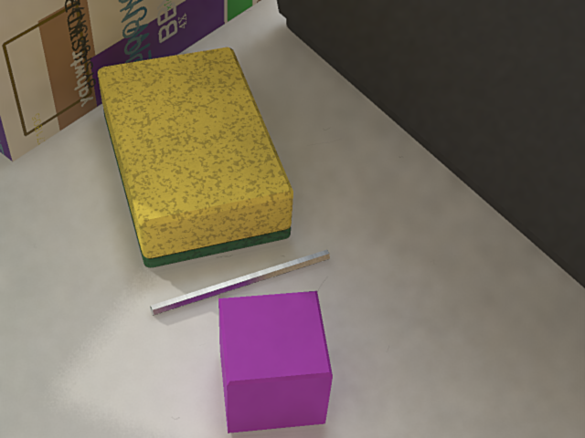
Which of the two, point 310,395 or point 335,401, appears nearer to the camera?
point 310,395

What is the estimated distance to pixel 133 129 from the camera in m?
0.406

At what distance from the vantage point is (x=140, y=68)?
17.03 inches

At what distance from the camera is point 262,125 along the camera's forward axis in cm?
41.2

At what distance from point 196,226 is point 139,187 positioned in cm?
2.9

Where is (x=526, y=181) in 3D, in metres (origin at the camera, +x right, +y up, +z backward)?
(0.098, 0.016, -0.385)

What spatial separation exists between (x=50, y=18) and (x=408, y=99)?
166mm

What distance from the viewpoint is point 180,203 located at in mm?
379

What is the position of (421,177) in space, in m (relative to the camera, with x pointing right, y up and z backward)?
(0.062, 0.020, -0.438)

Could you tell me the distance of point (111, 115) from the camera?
1.354 ft

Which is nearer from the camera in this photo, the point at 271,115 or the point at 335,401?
the point at 335,401

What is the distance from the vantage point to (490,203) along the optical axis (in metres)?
0.425

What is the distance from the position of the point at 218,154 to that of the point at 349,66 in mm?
104

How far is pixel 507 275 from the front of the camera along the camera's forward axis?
402 mm

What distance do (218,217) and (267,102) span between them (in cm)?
10.4

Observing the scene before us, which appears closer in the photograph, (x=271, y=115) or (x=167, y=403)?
(x=167, y=403)

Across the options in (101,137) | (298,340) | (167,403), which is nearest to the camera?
(298,340)

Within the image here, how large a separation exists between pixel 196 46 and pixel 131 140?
11.1 centimetres

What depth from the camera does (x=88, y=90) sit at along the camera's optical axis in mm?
446

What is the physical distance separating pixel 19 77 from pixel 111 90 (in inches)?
1.63

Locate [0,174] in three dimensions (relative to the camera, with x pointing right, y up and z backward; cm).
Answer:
(-13.6, 2.1, -42.6)

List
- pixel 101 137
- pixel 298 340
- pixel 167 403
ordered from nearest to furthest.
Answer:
1. pixel 298 340
2. pixel 167 403
3. pixel 101 137

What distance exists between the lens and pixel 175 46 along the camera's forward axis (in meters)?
0.481
